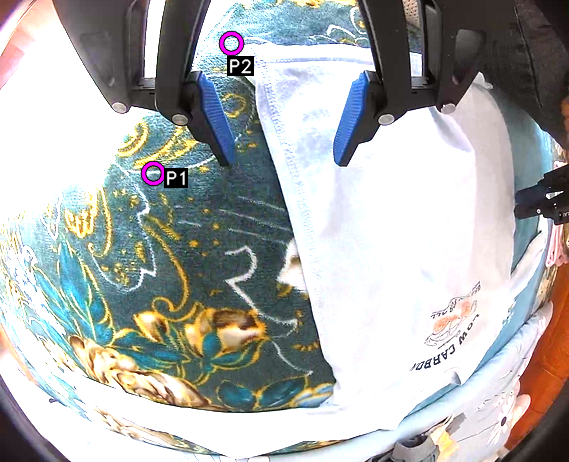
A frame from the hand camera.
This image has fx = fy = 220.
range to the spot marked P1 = 114 mm
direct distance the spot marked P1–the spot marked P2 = 103 mm
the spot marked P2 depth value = 110 mm
